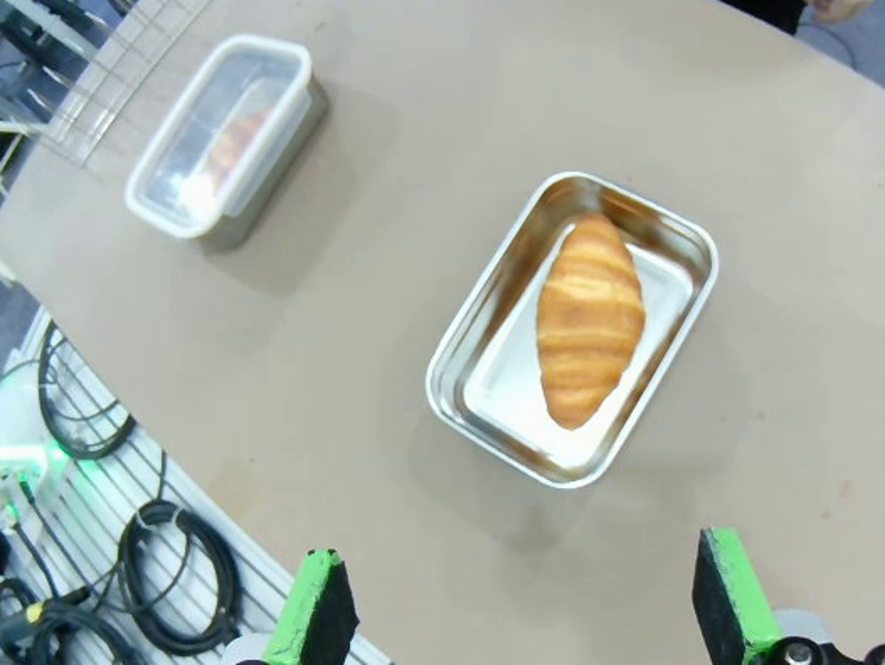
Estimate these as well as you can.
Smaller in real life: the container at pixel (214, 162) or the golden bread roll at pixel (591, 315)?

The golden bread roll.

Work out the camera-relative left/right, up/down and forward/back move that takes the golden bread roll at pixel (591, 315) to the spot where the container at pixel (214, 162) is.

Left by 312 mm, up by 160 mm and forward by 92 mm.

